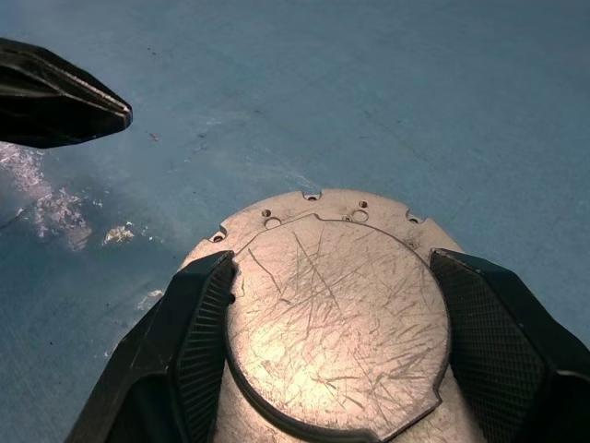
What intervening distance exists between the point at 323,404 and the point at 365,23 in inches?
10.73

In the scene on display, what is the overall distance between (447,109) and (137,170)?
176 mm

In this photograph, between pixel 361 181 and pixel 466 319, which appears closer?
pixel 466 319

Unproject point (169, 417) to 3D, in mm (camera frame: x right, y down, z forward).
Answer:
(-21, 34, 64)

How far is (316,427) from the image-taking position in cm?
7.4

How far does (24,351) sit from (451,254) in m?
0.14

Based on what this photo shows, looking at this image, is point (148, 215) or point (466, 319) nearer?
point (466, 319)

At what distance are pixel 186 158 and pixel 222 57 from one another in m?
0.10

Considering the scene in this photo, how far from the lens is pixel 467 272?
0.09m

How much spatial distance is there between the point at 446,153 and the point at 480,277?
0.419ft

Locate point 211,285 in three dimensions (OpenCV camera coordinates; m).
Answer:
(-0.018, 0.015, 0.085)

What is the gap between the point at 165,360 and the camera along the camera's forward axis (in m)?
0.06

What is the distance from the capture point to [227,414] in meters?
0.08

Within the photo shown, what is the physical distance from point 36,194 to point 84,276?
2.29 inches

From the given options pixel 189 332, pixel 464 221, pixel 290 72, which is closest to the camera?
pixel 189 332

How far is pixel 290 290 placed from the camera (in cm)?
9.5

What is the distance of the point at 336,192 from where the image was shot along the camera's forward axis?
12.2 centimetres

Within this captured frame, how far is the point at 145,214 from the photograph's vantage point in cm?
16.3

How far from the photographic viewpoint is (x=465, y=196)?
6.76 inches

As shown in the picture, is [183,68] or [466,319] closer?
[466,319]

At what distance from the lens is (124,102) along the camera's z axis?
11.6cm

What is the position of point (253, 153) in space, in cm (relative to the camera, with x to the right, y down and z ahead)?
(-1.9, -3.5, 18.9)

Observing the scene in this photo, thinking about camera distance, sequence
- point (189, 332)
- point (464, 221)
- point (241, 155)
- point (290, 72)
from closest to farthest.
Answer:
1. point (189, 332)
2. point (464, 221)
3. point (241, 155)
4. point (290, 72)
